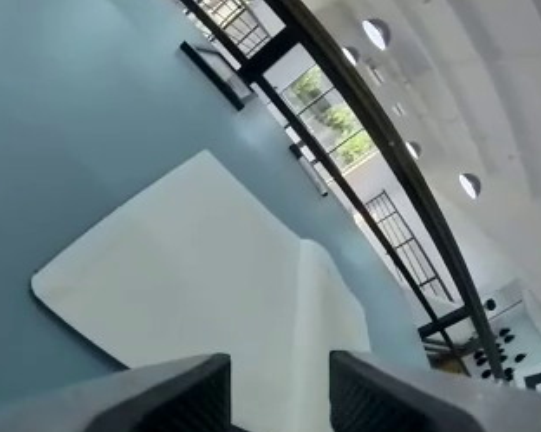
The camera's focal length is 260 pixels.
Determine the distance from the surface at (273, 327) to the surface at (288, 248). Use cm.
9.9 centimeters
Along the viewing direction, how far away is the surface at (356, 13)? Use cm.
461.0 centimeters
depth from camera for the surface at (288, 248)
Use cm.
25.7 centimeters
